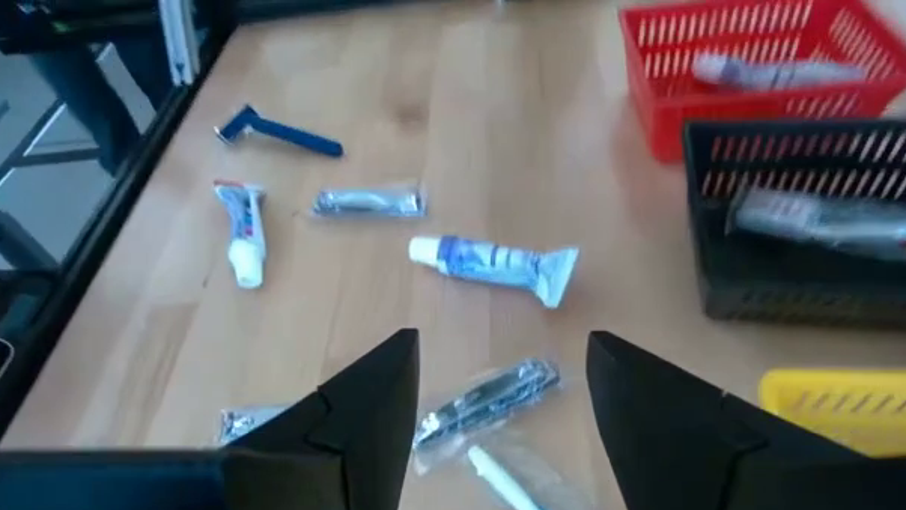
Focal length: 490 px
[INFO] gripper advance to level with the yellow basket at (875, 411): 7 centimeters.
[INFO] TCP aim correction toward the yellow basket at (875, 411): Right: 15 centimeters, down: 7 centimeters.
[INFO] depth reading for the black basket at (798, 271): 26 centimeters.
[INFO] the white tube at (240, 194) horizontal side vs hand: Left.
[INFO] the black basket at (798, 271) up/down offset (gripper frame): Down: 4 centimeters.
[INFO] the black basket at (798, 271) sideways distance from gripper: Right: 17 centimeters.
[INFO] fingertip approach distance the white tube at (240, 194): 24 centimeters.
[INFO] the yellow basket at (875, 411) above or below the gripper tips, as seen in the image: Below.
